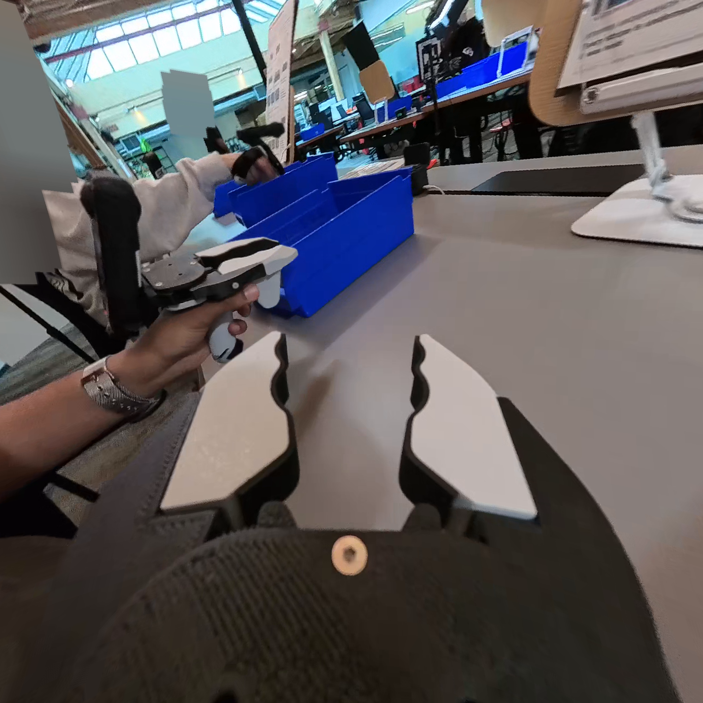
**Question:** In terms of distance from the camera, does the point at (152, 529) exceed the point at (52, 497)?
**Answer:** No.

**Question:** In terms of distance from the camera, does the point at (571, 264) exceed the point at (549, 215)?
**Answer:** No.

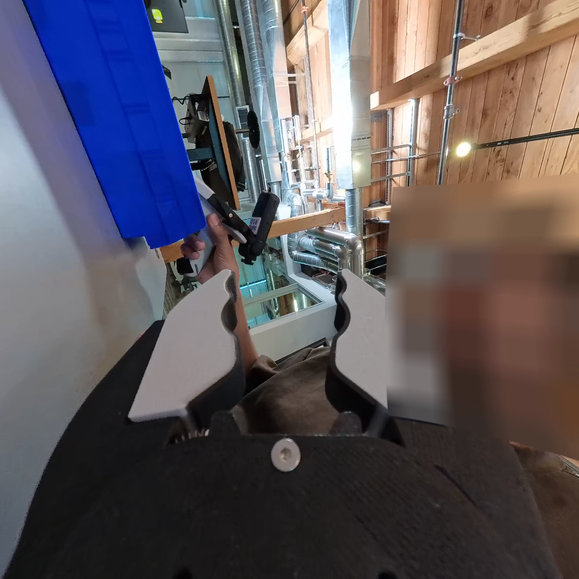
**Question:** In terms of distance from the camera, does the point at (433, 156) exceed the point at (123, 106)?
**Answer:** Yes.

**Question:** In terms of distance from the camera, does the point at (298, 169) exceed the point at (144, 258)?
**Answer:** Yes.

